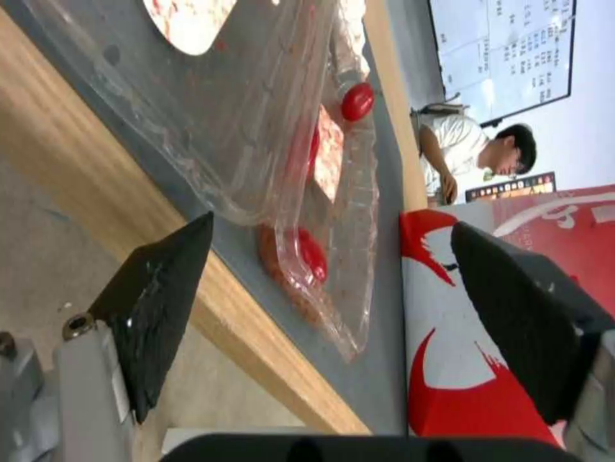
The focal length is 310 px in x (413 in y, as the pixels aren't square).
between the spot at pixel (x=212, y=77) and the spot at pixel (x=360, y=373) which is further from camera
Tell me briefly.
The spot at pixel (x=360, y=373), by depth.

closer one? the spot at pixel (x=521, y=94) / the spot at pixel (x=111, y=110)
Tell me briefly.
The spot at pixel (x=111, y=110) is in front.

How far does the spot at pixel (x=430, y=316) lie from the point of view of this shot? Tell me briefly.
It's 39.0 cm away.

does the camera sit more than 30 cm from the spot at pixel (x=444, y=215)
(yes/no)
yes

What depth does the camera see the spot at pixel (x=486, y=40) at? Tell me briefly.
About 266.2 cm.

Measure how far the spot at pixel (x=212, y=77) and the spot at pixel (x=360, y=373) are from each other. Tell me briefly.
Straight line: 21.4 cm.

